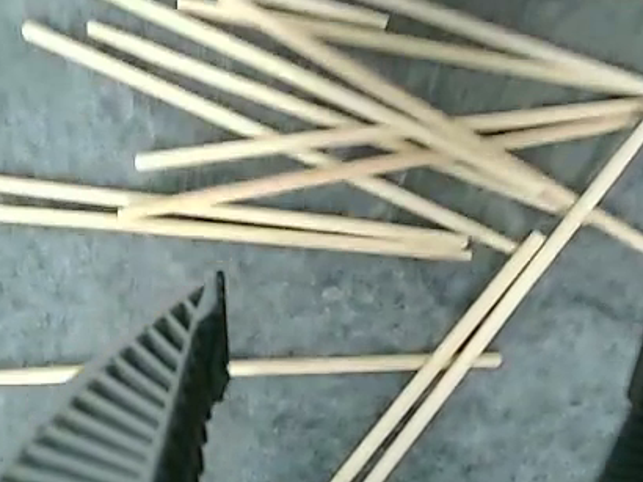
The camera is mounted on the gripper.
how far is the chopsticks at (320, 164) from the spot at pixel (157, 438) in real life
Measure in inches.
It comes to 6.0 in.
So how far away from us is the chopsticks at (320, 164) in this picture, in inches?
Roughly 9.3 in.
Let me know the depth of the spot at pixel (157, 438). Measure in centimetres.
Roughly 9.3 cm from the viewpoint.
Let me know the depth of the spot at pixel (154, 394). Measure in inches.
That's 4.0 in.
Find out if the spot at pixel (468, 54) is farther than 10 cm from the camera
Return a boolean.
True
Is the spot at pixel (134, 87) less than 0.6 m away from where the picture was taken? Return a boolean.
True
